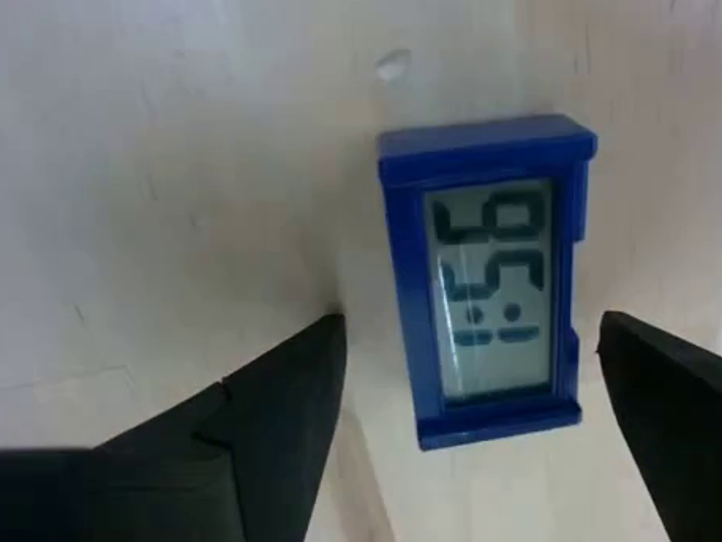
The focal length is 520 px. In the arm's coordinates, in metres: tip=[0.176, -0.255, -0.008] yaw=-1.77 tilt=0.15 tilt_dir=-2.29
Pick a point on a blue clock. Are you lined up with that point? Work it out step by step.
Blue clock: at (485, 180)
Spot straight below the gripper: (484, 340)
Gap right in the image ≈ -0.003 m
Gap up in the image ≈ 0.037 m
Image right, in the arm's axes = (cos(yaw), sin(yaw)) = (cos(-1.77), sin(-1.77)) = (-0.198, -0.980)
Image up, in the arm's axes = (-sin(yaw), cos(yaw)) = (0.980, -0.198)
Move = gap right · image right + gap up · image up = -0.003 · (-0.198, -0.980) + 0.037 · (0.980, -0.198) = (0.037, -0.004) m
Goal = tip + move = (0.176, -0.255) + (0.037, -0.004) = (0.213, -0.259) m
Distance to move = √(0.037² + (-0.004)²) = 0.037 m
Lined up (within 0.02 m)? 0.037 ≥ 0.02, so no
